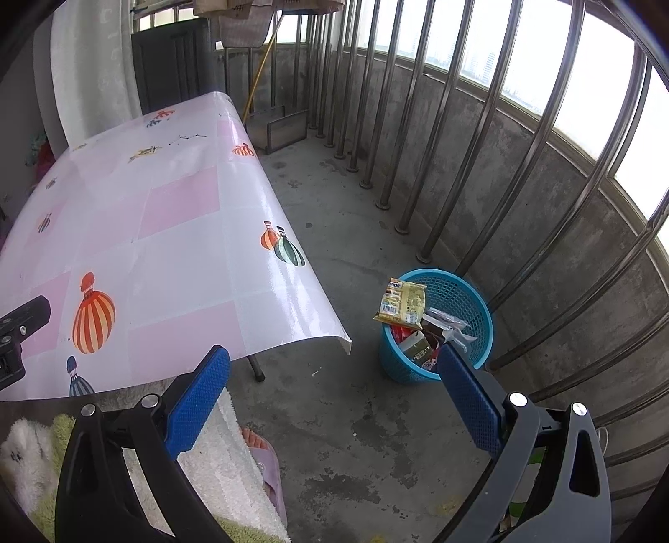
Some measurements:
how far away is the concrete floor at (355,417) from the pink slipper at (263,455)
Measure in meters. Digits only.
0.237

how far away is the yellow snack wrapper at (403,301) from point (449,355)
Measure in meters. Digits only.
0.390

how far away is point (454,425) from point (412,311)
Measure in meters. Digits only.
0.383

